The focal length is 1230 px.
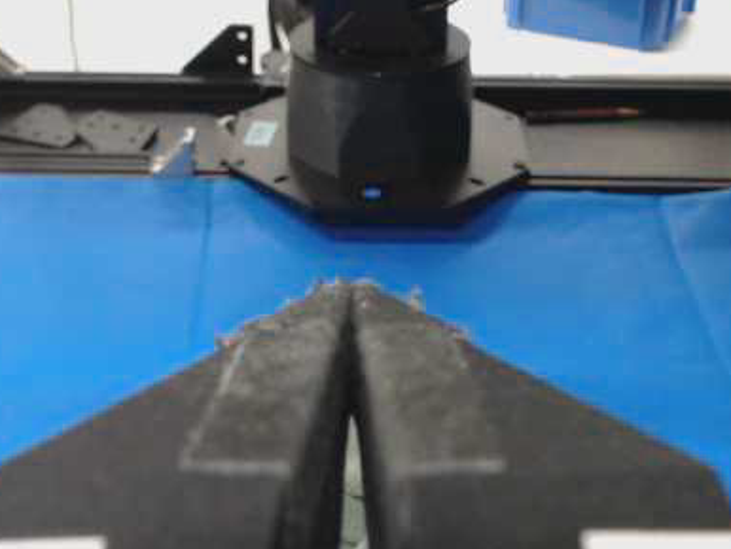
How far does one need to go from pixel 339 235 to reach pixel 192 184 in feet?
0.37

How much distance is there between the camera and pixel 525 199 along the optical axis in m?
0.78

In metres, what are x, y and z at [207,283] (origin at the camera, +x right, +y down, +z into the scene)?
(-0.089, 0.005, 0.694)

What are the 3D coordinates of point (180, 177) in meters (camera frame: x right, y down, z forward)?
(-0.119, -0.063, 0.795)

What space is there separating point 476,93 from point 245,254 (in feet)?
0.83

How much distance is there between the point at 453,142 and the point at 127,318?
228mm

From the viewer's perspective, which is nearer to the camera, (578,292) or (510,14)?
(578,292)

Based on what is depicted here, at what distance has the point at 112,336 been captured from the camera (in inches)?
25.51

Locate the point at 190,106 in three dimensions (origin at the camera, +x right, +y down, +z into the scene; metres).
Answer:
(-0.126, -0.121, 0.884)

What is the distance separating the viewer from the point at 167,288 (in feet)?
2.27

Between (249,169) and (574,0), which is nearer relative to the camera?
(249,169)

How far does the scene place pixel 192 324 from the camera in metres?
0.66

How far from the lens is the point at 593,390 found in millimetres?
620

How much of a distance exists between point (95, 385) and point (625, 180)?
1.236 feet

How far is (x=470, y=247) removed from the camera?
73.2 centimetres

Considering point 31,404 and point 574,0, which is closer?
point 31,404

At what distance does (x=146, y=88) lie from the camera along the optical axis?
2.892 ft

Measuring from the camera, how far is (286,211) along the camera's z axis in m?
0.76

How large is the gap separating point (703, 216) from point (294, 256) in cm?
25.8

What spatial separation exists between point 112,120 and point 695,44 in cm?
56.1

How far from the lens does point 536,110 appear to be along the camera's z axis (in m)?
0.89
